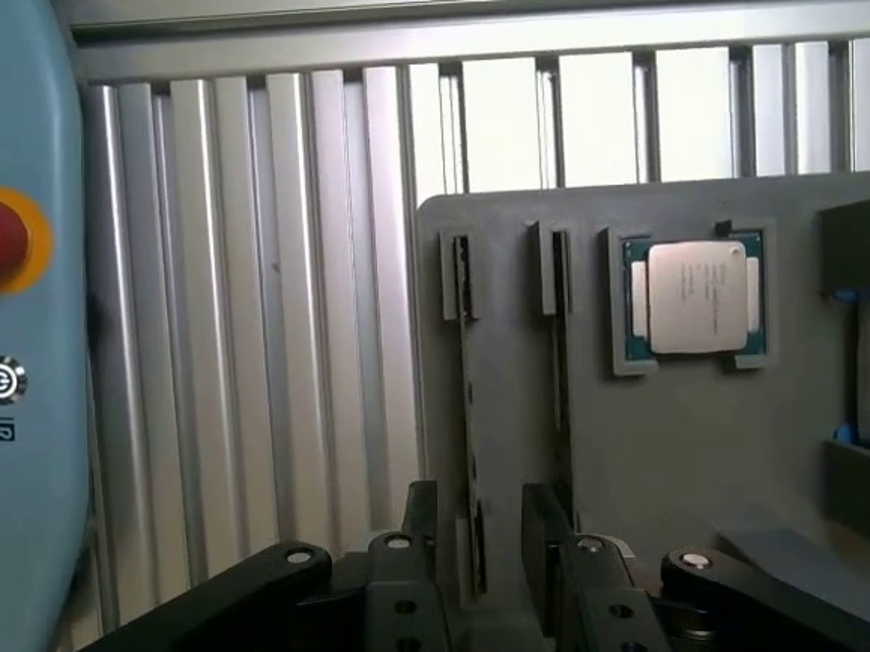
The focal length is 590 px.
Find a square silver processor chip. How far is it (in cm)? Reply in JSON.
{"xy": [696, 277], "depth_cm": 22.3}
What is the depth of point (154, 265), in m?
0.249
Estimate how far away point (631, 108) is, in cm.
24.2
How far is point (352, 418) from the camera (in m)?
0.250
